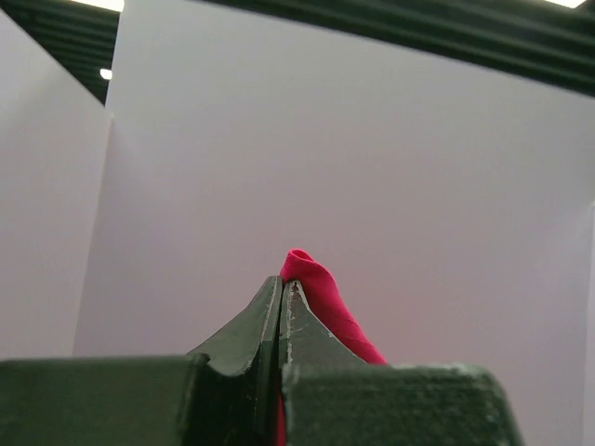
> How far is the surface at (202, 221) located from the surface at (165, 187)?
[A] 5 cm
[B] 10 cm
[B] 10 cm
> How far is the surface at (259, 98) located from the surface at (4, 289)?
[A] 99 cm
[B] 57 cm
[B] 57 cm
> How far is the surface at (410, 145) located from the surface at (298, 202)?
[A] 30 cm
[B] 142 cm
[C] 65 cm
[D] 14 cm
[A] 30 cm
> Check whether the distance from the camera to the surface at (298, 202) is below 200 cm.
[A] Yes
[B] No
[A] Yes
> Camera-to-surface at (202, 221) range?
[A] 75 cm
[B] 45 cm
[A] 75 cm
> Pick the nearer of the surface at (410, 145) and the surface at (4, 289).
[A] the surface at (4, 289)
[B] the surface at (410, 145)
[A] the surface at (4, 289)
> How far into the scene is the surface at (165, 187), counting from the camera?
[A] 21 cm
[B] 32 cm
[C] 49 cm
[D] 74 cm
[D] 74 cm
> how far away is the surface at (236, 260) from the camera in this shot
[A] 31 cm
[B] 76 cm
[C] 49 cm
[B] 76 cm
